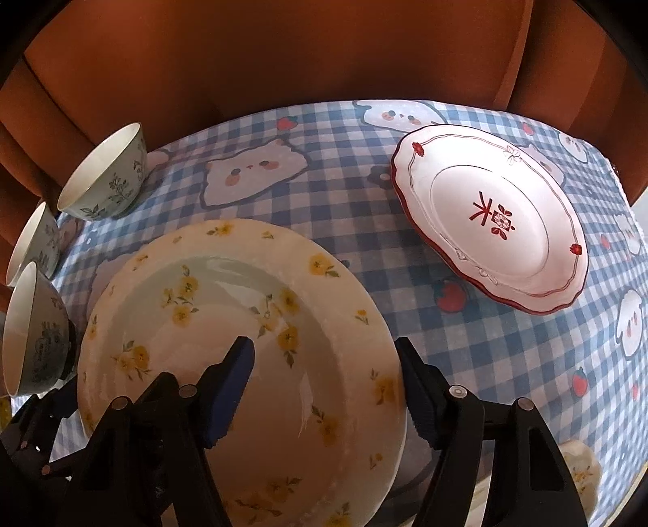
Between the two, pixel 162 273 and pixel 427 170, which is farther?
pixel 427 170

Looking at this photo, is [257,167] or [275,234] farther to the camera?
[257,167]

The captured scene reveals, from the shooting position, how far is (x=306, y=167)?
0.198 metres

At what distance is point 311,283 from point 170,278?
0.089m

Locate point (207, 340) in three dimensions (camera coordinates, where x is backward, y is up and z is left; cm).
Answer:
(-13.1, -3.6, 6.6)

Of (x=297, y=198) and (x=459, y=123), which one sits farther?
(x=459, y=123)

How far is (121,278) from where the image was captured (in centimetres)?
12.7

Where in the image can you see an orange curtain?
[284, 53]

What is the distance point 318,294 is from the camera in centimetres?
11.2

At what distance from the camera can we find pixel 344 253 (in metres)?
0.158

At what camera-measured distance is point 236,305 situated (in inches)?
5.34

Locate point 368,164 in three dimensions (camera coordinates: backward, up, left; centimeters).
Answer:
(-19.4, 9.6, -4.0)

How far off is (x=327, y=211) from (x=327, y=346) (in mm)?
104

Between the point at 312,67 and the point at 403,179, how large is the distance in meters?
0.191

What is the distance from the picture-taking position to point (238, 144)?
0.227m

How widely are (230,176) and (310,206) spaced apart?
88 millimetres

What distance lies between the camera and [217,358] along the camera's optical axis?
127 millimetres

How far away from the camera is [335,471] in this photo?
0.259 feet
